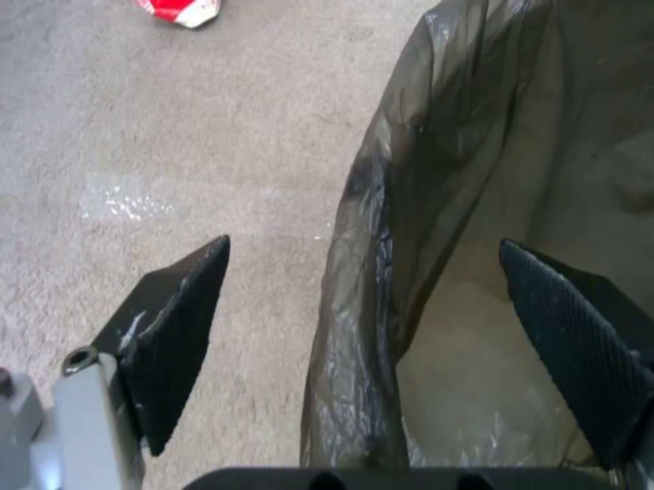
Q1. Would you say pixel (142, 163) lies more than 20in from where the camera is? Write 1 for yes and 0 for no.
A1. 0

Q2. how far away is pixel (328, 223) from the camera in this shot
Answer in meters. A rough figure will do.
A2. 0.32m, roughly.

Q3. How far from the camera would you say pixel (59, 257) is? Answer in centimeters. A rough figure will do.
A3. Pixel (59, 257) sits about 29cm away.

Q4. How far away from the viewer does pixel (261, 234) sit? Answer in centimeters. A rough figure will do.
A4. The depth is 31cm.

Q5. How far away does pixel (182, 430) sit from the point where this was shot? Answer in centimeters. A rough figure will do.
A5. The depth is 25cm.

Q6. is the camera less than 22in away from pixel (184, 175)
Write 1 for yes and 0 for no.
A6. 1

